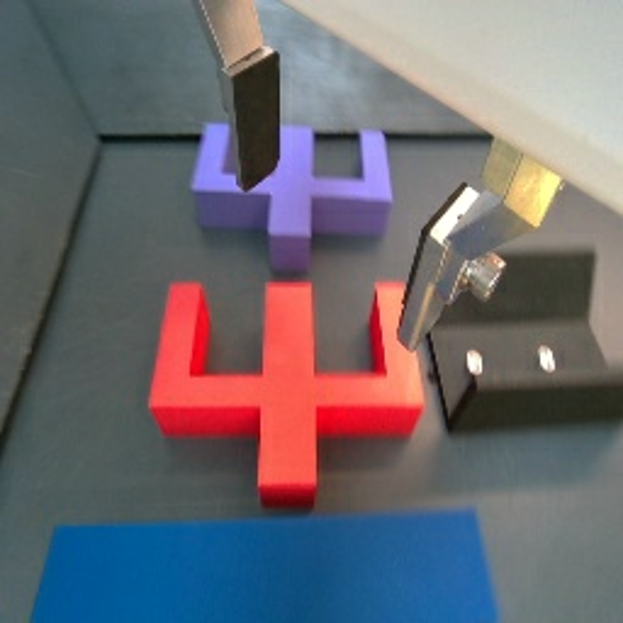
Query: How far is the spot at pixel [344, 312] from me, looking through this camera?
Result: 281 mm
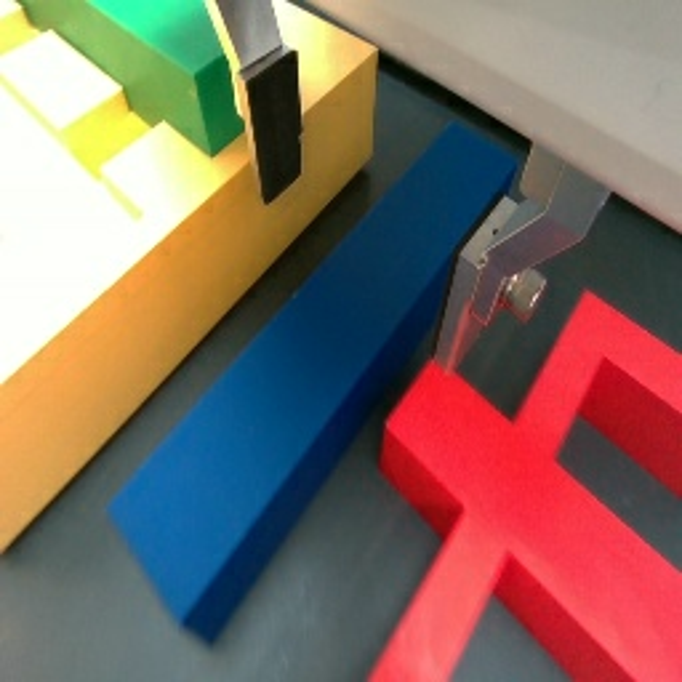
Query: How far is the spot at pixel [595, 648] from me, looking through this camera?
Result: 116 mm
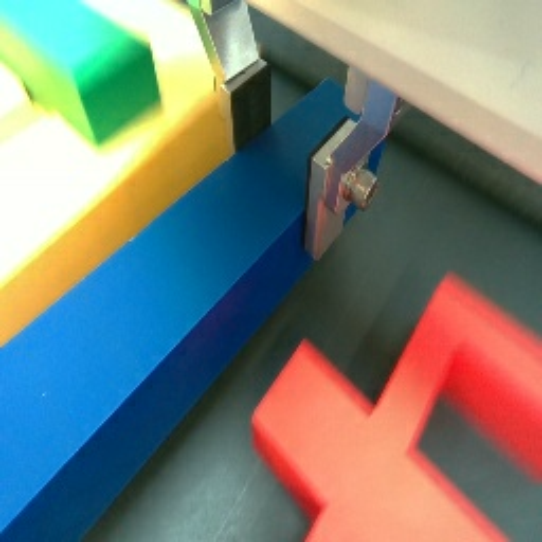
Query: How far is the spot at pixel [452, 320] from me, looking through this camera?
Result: 138 mm
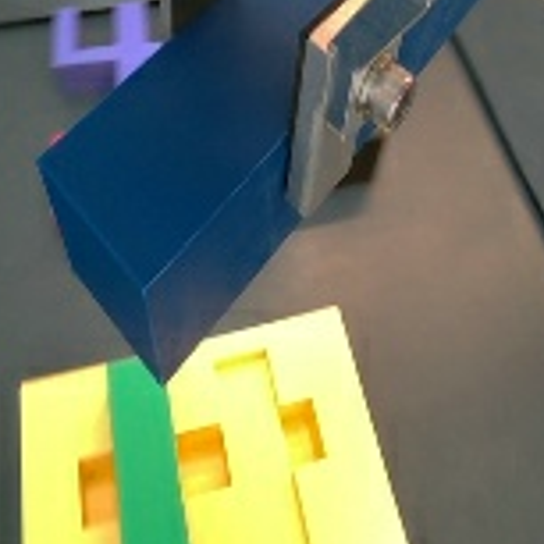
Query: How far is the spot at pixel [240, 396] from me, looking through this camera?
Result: 392 mm
